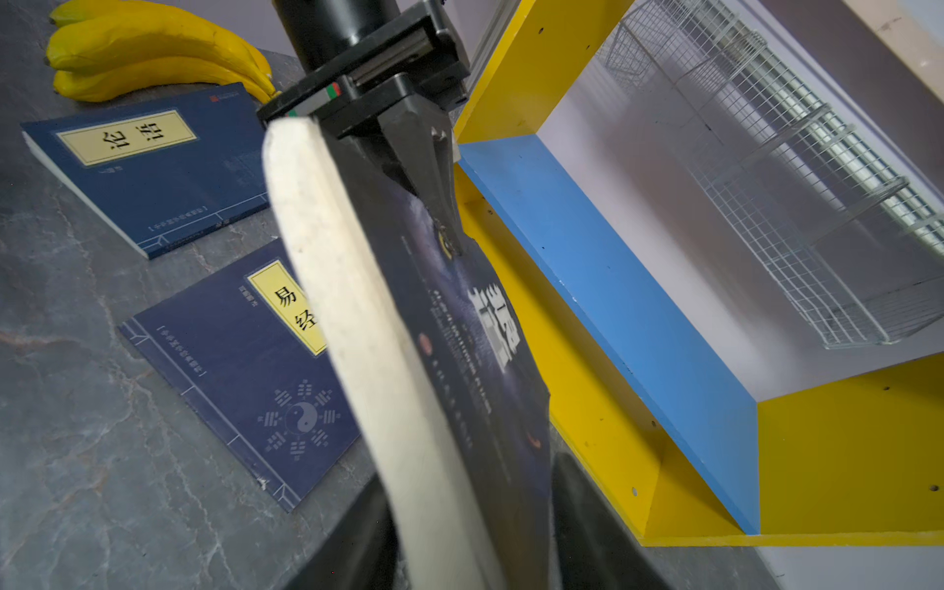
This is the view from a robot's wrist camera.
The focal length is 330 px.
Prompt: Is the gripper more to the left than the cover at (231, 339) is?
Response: no

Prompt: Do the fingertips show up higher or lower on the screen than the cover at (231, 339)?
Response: lower

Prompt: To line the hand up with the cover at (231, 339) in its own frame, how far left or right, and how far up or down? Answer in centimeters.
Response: left 20.4 cm / down 7.7 cm

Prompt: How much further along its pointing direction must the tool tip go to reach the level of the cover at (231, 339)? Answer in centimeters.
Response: 17.0 cm

